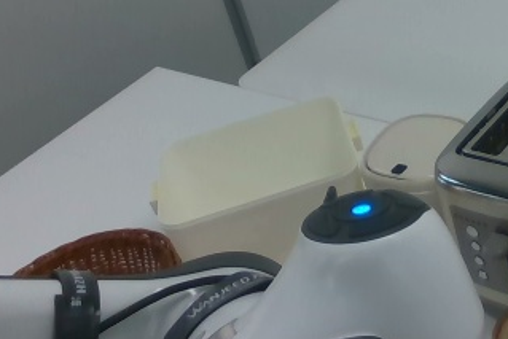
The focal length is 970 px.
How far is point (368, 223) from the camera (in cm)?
50.8
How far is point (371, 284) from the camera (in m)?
0.498
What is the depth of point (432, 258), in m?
0.511
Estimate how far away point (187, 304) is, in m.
0.566
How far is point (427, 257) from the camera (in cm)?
50.9
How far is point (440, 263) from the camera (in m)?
0.515
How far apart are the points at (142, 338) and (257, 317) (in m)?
0.103
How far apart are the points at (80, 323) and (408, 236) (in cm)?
19.8
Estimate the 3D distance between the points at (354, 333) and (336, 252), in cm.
4.3
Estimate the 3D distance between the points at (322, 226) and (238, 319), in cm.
7.0
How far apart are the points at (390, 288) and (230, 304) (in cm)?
10.3
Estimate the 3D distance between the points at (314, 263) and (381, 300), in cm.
4.0
